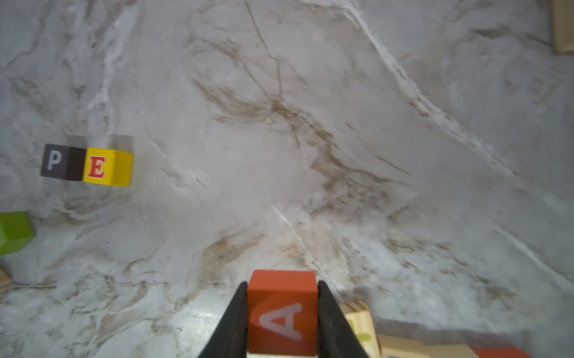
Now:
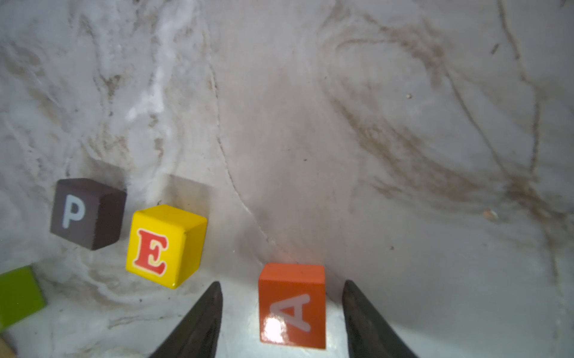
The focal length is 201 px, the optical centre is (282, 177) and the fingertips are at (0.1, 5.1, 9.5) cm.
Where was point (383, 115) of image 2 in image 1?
[215, 83]
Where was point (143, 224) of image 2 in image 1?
[93, 153]
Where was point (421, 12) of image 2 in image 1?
[225, 34]
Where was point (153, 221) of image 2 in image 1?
[97, 150]
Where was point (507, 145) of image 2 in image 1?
[269, 87]
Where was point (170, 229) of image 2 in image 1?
[107, 152]
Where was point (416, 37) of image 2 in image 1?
[225, 45]
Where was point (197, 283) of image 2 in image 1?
[129, 194]
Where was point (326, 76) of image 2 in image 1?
[188, 69]
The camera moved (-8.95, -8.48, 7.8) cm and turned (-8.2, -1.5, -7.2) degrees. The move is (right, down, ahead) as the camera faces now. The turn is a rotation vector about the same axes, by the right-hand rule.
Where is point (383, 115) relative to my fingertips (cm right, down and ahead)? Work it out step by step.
Same point in image 1: (215, 83)
Lens distortion: small
With the camera's turn undone = (215, 83) rotated by (8.2, 1.5, 7.2) degrees = (230, 38)
Parallax in x = 230 - 383 = -153 px
Pixels from centre = 230 - 282 = -52 px
Depth = (focal length * move right - pixels from centre * move ahead) / parallax = (201 * (-8.95) - (-52) * 7.8) / (-153) = (-1798.95 - (-405.6)) / (-153) = -1393.35 / (-153) = 9.1 cm
Right of the camera ~ 4.6 cm
Down from the camera ~ -2.6 cm
From the fingertips = (right, down, depth) - fingertips = (4.6, -2.6, 9.1) - (0.1, 5.1, 9.5) = (4.5, -7.7, -0.4) cm
Between the fingers? no
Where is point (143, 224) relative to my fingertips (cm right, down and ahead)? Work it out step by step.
Same point in image 1: (93, 153)
Lens distortion: small
With the camera's turn undone = (93, 153) rotated by (8.2, 1.5, 7.2) degrees = (102, 100)
Parallax in y = 100 - 224 = -124 px
Pixels from centre = 100 - 177 = -77 px
Depth = (focal length * move down - pixels from centre * move ahead) / parallax = (201 * (-8.48) - (-77) * 7.8) / (-124) = (-1704.48 - (-600.6)) / (-124) = -1103.88 / (-124) = 8.9 cm
Right of the camera ~ -6.1 cm
Down from the camera ~ 1.9 cm
From the fingertips = (right, down, depth) - fingertips = (-6.1, 1.9, 8.9) - (0.1, 5.1, 9.5) = (-6.2, -3.2, -0.6) cm
Between the fingers? no
